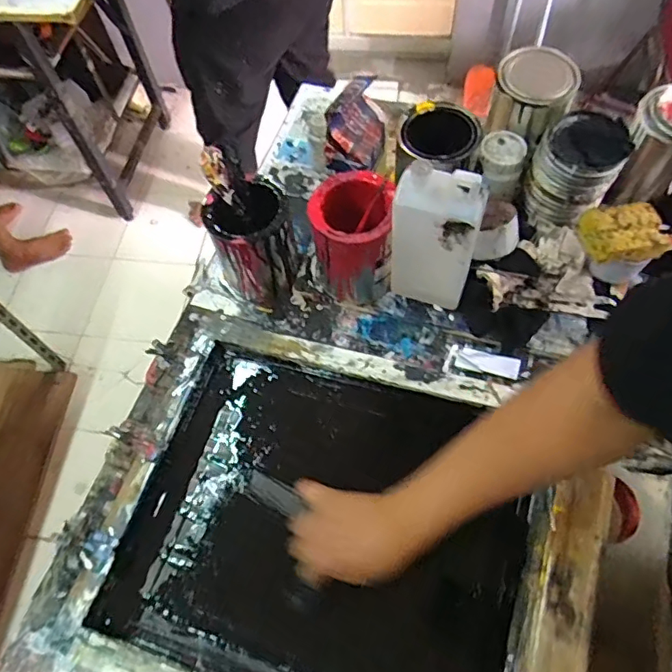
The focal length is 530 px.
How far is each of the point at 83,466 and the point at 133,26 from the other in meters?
1.456

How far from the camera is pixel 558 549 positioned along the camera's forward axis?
521 millimetres

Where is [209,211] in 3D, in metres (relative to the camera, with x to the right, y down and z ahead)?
(-0.160, -0.157, 0.676)

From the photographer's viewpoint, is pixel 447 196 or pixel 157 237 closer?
pixel 447 196

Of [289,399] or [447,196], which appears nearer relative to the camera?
[447,196]

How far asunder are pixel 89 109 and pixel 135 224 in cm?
41.6

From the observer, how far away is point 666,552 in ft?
1.977

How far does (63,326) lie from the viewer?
1758 mm

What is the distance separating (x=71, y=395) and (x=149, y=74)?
48.77 inches

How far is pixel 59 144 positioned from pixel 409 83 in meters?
1.347

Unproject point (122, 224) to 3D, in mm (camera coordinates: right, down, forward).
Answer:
(-804, -422, 2017)

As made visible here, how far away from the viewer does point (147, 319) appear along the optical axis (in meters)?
1.800

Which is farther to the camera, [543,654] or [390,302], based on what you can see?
[390,302]

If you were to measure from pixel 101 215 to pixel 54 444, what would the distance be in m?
0.887

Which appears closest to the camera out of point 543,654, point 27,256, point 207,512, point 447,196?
point 543,654

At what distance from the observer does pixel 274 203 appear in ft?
2.332

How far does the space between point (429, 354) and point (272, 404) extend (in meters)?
0.221

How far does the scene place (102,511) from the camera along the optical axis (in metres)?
0.652

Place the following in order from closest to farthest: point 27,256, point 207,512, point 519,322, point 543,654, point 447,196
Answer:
point 543,654 → point 447,196 → point 207,512 → point 519,322 → point 27,256

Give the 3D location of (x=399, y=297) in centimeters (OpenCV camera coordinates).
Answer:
(8.9, -5.4, 74.6)

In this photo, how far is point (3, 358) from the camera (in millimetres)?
1759

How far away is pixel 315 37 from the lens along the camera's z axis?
1319 millimetres

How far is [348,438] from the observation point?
0.660 metres
